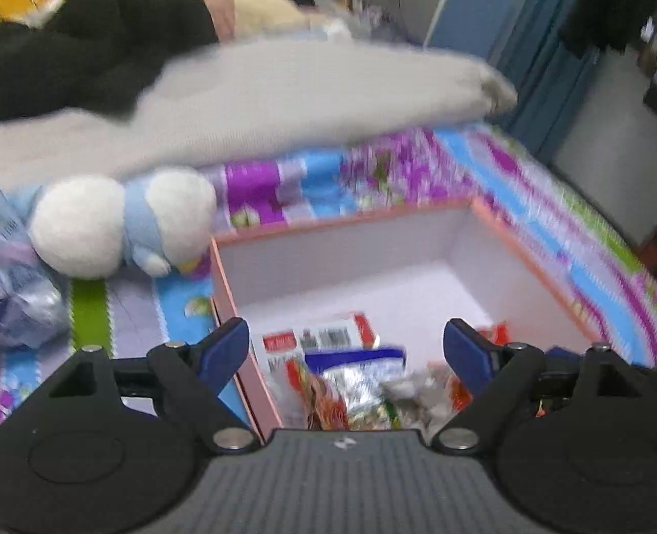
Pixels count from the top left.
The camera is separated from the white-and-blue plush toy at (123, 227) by 36.6 cm.
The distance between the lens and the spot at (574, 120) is 194.6 cm.
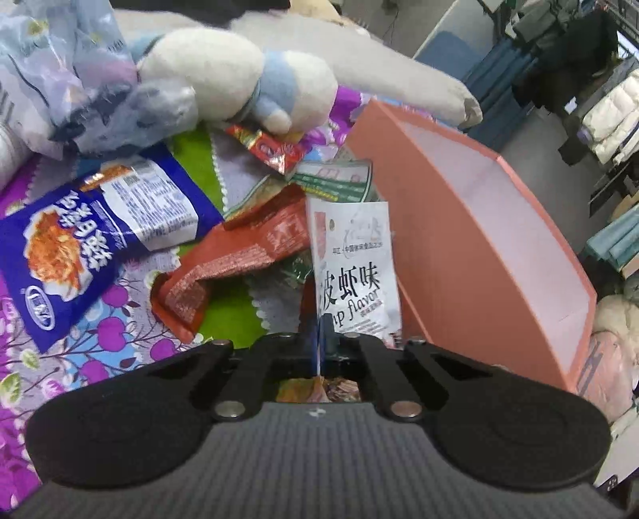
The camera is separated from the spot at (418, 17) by 149.4 cm.
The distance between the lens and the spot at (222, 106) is 26.4 cm.
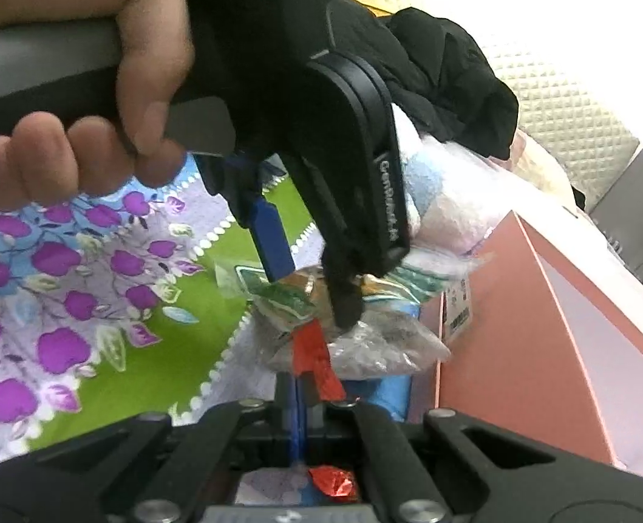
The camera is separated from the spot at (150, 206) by 28.6 cm.
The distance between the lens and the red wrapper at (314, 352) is 14.6 cm.
